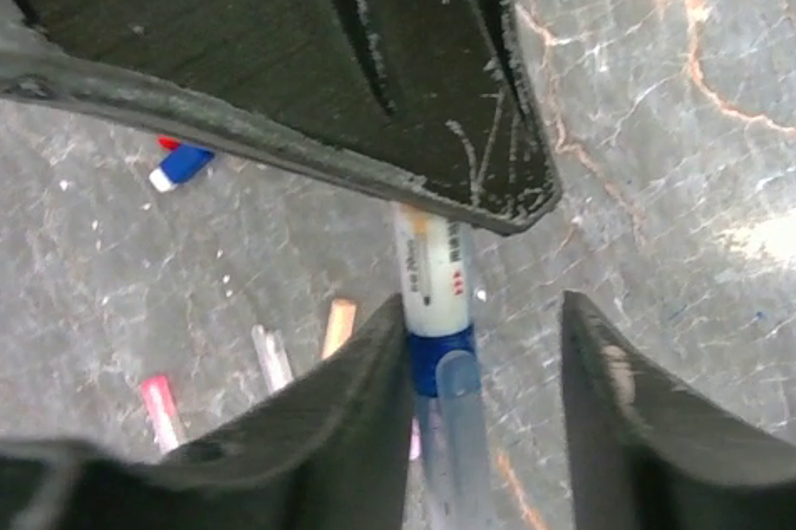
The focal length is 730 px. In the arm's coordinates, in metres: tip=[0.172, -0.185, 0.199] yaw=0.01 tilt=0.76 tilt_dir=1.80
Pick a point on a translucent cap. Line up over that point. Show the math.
Translucent cap: pixel (454, 433)
Going straight down, the gripper lands at: (487, 307)
Error right in the image: about 0.002 m
Error up in the image: about -0.012 m
Image right, in the arm's axes = (cos(yaw), sin(yaw)) = (cos(0.01), sin(0.01)) = (1.000, 0.010)
Image up, in the arm's axes = (-sin(yaw), cos(yaw)) = (-0.010, 1.000)
Move = error right * image right + error up * image up = 0.002 * (1.000, 0.010) + (-0.012) * (-0.010, 1.000) = (0.002, -0.012) m
Target = tip + move = (0.172, -0.185) + (0.002, -0.012) = (0.174, -0.197) m
Distance to move = sqrt(0.002^2 + (-0.012)^2) = 0.012 m
Lined up before moving (within 0.02 m)? 0.012 < 0.02, so yes
